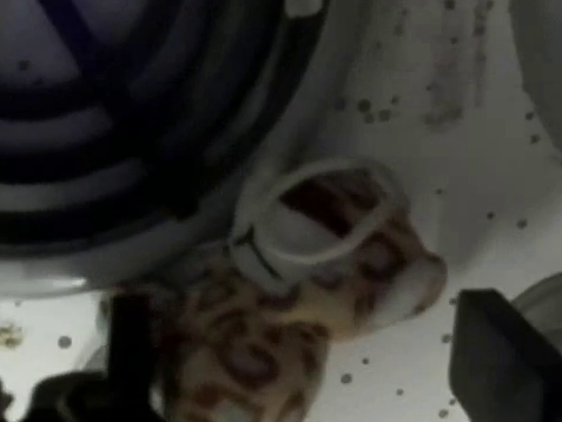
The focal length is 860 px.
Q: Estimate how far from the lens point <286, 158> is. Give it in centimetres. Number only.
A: 18.4
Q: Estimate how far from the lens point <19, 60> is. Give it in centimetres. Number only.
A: 16.2
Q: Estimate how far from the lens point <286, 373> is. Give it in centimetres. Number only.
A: 15.5
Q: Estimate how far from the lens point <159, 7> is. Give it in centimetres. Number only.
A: 16.7
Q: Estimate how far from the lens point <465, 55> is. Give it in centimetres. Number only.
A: 19.8
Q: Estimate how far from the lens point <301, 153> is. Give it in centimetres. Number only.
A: 18.8
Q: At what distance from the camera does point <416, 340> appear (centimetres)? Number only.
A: 21.7
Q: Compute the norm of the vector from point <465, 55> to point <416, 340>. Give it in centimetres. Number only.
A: 6.9
